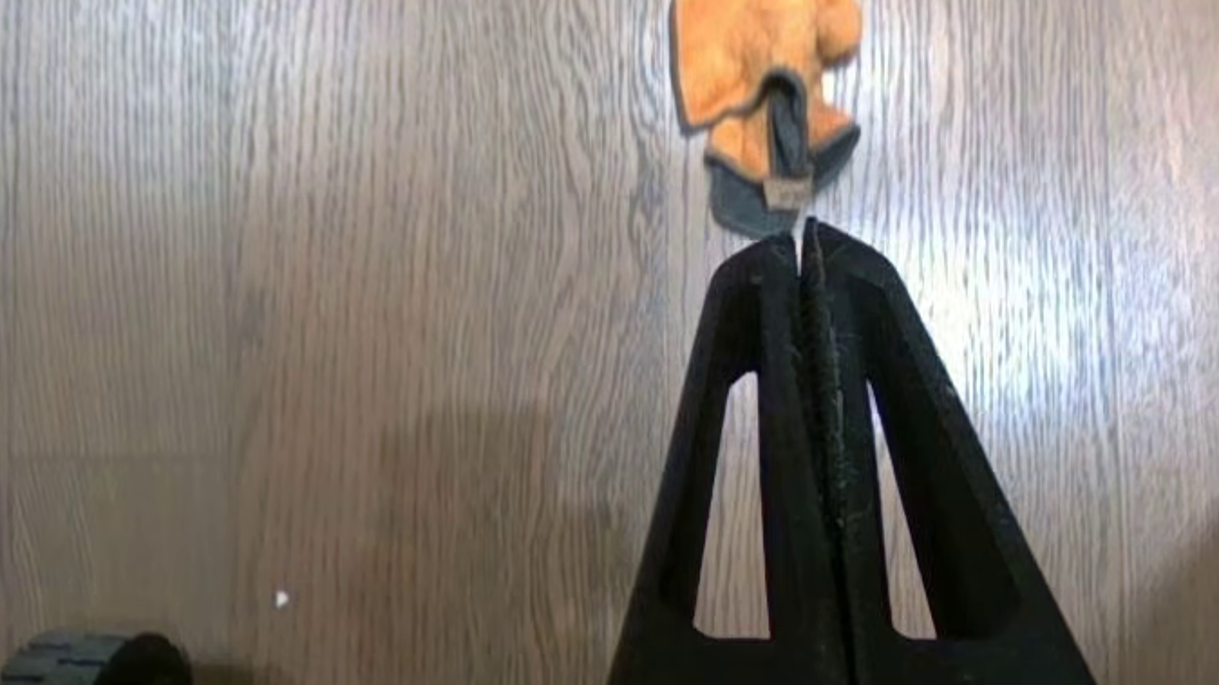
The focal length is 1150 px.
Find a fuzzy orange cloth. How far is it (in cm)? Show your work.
Pixel: (764, 11)
Opposite edges: (678, 107), (857, 5)
Span in the image = √((857 - 678)² + (107 - 5)²) = 206 px
Actual span ≈ 11.6 cm
Distance from the camera = focal length × actual span / span in the image = 1150 × 11.6 / 206 = 64.8 cm
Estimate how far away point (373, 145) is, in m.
0.665
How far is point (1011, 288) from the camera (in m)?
0.654
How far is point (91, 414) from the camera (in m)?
0.661
